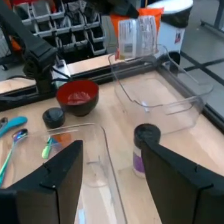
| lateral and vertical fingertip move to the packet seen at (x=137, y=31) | right 9 cm / up 7 cm |
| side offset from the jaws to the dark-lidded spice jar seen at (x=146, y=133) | right 8 cm |
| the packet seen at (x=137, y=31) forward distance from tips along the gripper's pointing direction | 37 cm |
